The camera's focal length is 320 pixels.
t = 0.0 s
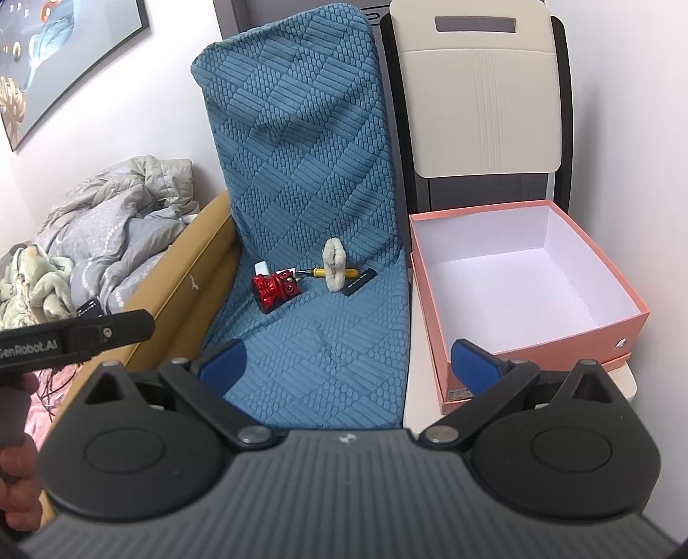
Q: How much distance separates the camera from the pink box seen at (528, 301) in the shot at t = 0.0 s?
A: 19.3 inches.
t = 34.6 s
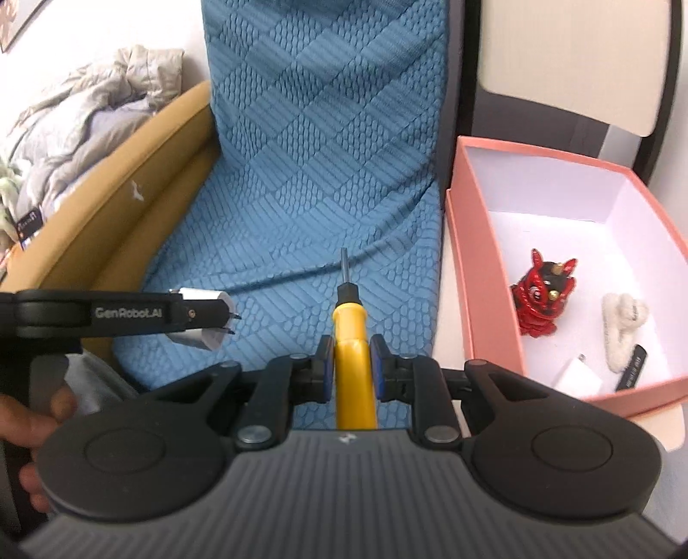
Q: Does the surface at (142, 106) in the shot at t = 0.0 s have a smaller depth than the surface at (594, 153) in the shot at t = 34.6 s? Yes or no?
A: No.
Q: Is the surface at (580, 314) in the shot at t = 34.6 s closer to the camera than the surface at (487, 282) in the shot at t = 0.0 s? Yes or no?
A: Yes.
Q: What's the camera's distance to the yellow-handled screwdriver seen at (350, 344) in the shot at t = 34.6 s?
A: 5.2 inches.
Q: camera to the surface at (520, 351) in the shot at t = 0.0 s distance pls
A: 11.3 inches.
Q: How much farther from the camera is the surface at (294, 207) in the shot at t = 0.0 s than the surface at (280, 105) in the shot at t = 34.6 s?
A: 8.3 inches.
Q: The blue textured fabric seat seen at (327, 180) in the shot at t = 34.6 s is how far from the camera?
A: 17.7 inches.
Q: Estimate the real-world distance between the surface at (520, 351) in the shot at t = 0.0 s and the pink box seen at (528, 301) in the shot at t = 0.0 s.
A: 9.8 inches.
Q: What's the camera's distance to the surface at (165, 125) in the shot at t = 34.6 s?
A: 14.4 inches.
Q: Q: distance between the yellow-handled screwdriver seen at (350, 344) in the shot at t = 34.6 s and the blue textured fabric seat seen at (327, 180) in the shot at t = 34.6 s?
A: 14.1 inches.
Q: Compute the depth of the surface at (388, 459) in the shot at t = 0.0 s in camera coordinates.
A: 1.9 inches.
